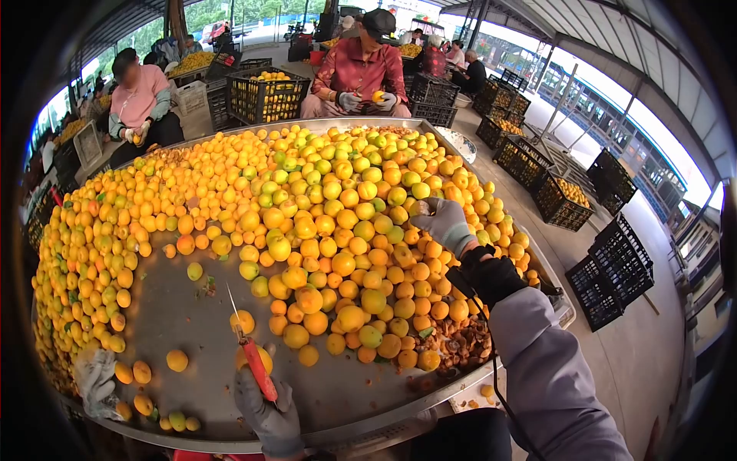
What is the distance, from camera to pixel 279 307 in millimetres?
437

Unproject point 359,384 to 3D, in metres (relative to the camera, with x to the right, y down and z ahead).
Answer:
(-0.037, 0.282, 0.393)

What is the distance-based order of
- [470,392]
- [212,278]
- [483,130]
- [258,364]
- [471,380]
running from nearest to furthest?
1. [258,364]
2. [471,380]
3. [212,278]
4. [470,392]
5. [483,130]

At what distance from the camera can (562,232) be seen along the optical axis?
1.48 m

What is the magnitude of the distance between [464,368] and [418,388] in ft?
0.38

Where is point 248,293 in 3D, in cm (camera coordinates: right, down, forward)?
(-29.0, 12.1, 45.7)

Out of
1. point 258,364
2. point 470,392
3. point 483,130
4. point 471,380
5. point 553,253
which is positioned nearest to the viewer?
point 258,364

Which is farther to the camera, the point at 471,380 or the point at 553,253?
the point at 553,253

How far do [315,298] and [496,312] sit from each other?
12.11 inches

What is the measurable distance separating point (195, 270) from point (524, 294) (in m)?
0.66

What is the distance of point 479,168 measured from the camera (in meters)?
1.81

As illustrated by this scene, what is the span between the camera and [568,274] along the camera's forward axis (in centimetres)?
117.8

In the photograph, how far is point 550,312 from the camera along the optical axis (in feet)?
0.80

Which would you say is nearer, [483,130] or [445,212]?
[445,212]

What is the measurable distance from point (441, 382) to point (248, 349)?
0.38 m

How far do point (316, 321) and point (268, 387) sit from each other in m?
0.21

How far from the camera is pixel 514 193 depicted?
1.64 metres

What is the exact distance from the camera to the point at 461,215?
0.42 metres

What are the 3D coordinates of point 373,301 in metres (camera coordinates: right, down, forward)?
(-0.011, 0.124, 0.452)

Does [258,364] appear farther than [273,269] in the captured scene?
No

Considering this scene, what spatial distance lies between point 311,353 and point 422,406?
229 mm

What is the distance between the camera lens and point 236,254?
1.688ft

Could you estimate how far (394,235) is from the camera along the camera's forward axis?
0.57m
